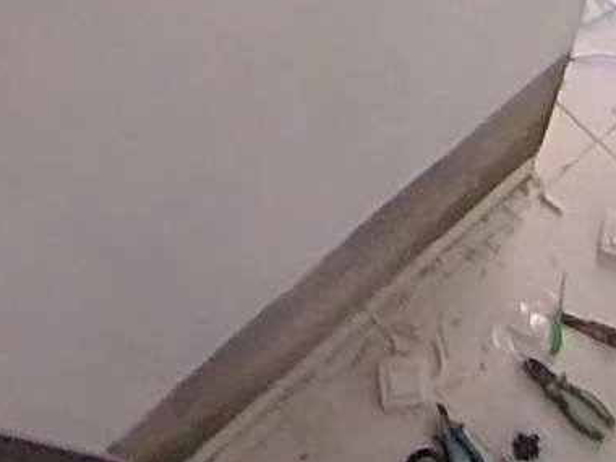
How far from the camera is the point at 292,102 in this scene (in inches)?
40.95

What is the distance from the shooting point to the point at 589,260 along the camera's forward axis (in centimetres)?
180.2

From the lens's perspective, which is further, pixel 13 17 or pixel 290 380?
pixel 290 380

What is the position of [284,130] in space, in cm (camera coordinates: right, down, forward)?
(-2.6, -11.4, 107.1)

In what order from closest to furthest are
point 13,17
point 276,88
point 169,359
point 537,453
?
point 13,17
point 276,88
point 169,359
point 537,453

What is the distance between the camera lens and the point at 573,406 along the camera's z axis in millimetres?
1626

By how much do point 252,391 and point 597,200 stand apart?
74.8 cm

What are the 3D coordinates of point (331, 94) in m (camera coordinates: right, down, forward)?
(0.027, -0.154, 1.066)

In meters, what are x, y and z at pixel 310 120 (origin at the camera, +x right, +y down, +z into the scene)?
(0.003, -0.126, 1.078)

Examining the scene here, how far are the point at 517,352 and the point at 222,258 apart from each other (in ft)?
2.393

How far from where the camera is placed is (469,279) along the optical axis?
1.832m

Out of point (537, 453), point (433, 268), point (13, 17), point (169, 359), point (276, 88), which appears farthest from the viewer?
point (433, 268)

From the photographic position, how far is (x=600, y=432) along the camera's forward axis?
1.622 meters

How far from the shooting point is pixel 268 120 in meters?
1.042

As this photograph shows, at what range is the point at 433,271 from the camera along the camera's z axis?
5.854 ft

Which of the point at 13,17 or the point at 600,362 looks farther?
the point at 600,362

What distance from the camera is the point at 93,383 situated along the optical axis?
1.067m

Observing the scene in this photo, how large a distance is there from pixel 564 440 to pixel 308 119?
0.851 m

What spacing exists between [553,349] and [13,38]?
1405 mm

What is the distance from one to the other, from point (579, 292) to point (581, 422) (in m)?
0.284

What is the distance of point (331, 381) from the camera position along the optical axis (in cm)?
168.2

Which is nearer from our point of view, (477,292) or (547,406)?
(547,406)

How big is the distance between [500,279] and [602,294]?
0.646 ft
